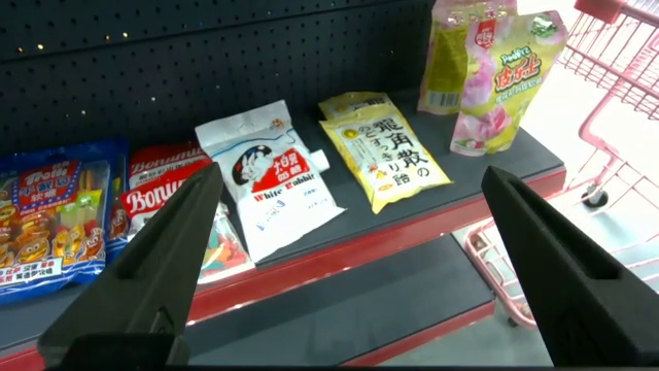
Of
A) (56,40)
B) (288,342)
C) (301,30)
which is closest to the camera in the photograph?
(56,40)

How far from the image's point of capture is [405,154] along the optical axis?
510 millimetres

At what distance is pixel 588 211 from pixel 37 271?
1364 mm

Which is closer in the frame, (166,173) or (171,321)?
(171,321)

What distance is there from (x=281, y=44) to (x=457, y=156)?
329 millimetres

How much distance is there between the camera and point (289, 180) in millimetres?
453

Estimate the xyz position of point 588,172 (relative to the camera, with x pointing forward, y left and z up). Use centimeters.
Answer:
(100.0, -77.4, 5.5)

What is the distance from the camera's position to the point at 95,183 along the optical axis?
0.45 metres

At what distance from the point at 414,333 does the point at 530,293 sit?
720 millimetres

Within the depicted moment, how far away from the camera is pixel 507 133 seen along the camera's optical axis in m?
0.53

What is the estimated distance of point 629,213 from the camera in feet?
3.53

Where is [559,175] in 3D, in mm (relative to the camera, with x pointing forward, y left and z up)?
(540, -371, 24)

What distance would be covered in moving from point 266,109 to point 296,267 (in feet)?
0.79

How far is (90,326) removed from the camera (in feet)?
0.22

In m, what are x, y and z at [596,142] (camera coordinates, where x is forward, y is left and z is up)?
(0.883, -0.705, 0.127)

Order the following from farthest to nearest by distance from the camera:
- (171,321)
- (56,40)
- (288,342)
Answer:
1. (288,342)
2. (56,40)
3. (171,321)

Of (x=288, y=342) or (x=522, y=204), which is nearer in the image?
(x=522, y=204)

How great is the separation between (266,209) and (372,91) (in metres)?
0.34

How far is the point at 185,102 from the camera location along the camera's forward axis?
1.716 feet

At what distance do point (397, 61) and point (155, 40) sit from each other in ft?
1.31

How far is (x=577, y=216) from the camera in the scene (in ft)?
3.57

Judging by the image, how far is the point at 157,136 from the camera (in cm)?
54.5

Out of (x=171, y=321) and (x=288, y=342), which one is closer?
(x=171, y=321)
